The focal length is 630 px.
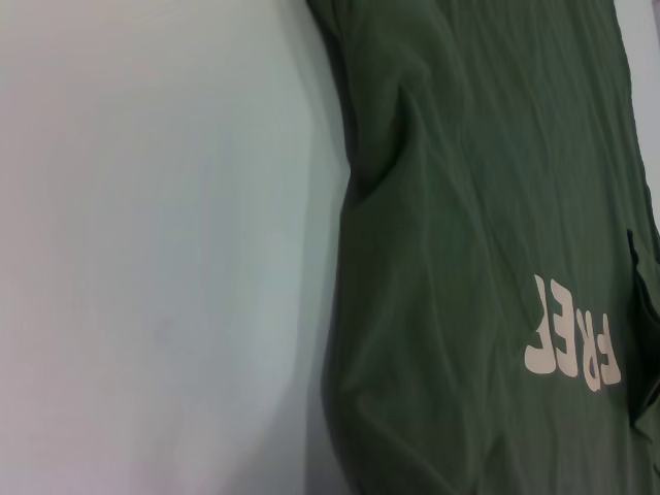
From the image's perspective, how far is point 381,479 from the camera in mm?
182

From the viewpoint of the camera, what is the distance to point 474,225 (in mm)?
234

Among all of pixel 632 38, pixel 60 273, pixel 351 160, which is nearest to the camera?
pixel 60 273

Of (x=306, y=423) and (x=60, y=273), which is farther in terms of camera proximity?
(x=306, y=423)

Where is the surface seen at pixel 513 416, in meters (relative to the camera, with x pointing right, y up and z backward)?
(0.085, -0.073, -0.283)

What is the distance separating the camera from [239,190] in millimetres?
177

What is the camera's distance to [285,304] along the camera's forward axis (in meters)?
0.18

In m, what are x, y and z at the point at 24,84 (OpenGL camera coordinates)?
(-0.063, 0.035, -0.133)

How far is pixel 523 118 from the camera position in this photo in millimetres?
370

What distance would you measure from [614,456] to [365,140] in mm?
283

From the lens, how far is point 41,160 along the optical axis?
13.3 centimetres

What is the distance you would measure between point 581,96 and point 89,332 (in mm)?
439

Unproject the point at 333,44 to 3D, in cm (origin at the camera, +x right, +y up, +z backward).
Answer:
(0.4, 7.5, -22.9)

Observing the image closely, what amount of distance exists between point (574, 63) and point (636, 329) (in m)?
0.20

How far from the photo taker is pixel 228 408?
159 millimetres

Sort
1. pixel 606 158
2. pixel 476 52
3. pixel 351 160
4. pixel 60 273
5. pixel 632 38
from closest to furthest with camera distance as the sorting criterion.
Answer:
pixel 60 273 < pixel 351 160 < pixel 476 52 < pixel 606 158 < pixel 632 38

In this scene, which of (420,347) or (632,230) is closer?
(420,347)

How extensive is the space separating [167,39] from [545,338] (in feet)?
0.82

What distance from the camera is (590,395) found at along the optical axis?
0.37 m

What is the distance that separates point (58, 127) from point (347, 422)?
111mm

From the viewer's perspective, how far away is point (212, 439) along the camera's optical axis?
0.15 m

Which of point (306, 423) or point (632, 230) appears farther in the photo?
point (632, 230)
